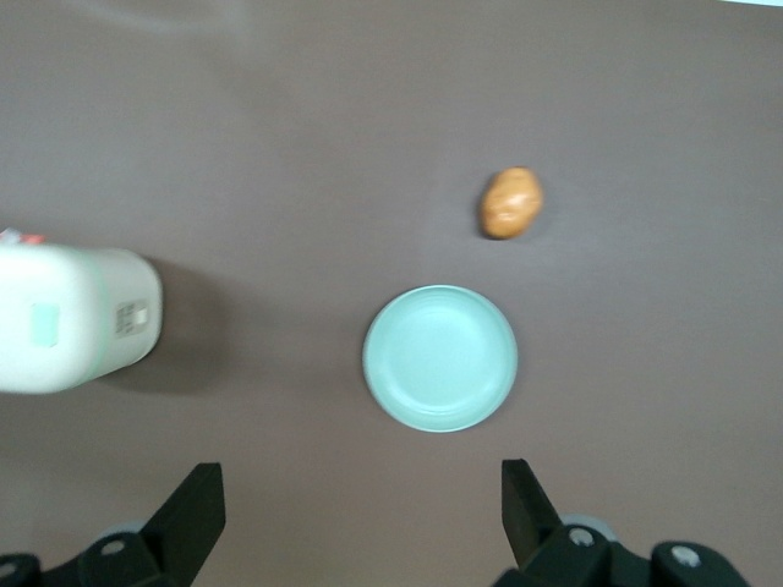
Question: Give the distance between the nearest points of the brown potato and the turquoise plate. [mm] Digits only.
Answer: 74

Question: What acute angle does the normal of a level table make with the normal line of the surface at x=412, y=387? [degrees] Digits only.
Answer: 2

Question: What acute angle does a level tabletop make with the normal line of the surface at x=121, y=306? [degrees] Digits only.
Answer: 3

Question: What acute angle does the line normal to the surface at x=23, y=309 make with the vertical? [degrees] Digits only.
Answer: 3

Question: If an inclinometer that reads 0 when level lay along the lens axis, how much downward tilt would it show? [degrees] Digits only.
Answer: 85

